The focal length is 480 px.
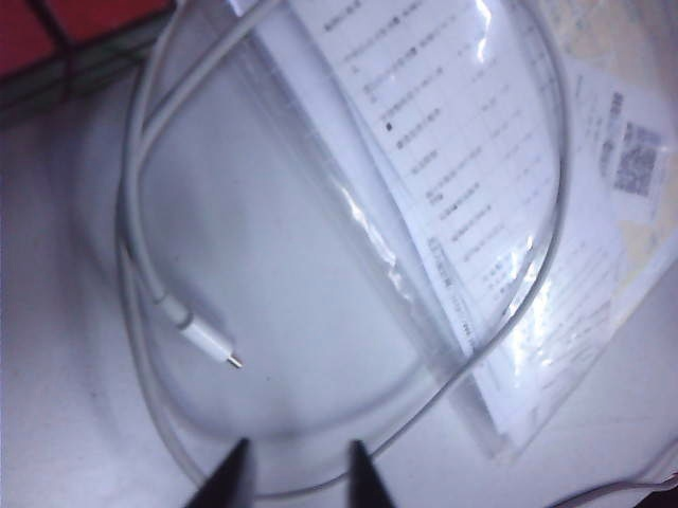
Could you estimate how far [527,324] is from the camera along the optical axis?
0.697 ft

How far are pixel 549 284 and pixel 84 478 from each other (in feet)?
0.62

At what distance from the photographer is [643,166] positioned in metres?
0.23

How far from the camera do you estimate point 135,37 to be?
89mm

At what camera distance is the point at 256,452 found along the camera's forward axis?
165 millimetres

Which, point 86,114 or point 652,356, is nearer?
point 86,114

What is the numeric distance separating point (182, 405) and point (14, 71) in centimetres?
10.8

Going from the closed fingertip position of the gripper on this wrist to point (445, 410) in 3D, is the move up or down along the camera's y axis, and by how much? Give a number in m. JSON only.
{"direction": "down", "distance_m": 0.028}

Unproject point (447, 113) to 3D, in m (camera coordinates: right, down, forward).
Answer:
(0.035, -0.050, 0.169)

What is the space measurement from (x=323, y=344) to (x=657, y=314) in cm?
21.1

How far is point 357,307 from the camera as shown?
0.17 m

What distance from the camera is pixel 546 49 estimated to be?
0.18 metres

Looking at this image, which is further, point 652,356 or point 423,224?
point 652,356

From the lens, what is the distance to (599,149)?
21.1cm

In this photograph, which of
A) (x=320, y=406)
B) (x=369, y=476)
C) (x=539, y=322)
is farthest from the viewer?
(x=539, y=322)

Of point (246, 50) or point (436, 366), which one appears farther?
point (436, 366)

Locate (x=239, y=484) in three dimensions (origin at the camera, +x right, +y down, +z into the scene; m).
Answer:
(-0.018, 0.038, 0.081)

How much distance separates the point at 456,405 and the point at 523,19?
156 millimetres

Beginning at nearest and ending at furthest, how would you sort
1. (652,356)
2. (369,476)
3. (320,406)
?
(369,476)
(320,406)
(652,356)

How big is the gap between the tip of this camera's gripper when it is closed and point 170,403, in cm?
6.9

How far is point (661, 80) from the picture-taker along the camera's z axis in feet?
0.74

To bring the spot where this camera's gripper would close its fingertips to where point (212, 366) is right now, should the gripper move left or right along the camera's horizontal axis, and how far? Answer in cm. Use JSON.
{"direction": "left", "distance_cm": 3.4}

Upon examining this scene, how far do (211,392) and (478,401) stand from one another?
12.0 centimetres

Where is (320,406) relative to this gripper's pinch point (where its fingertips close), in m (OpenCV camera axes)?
(-0.001, 0.017, 0.079)

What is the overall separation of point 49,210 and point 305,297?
7.8 centimetres

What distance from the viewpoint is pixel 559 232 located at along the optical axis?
0.21 meters

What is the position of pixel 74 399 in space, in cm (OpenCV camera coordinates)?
(-7.6, 4.0, 13.4)
